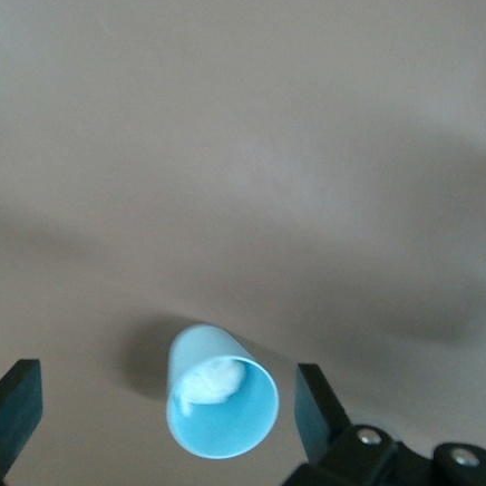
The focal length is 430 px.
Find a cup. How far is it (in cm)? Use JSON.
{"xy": [219, 430], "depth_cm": 31.0}
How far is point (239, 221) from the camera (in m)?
0.354
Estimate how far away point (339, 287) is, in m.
0.377
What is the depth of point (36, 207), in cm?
32.8
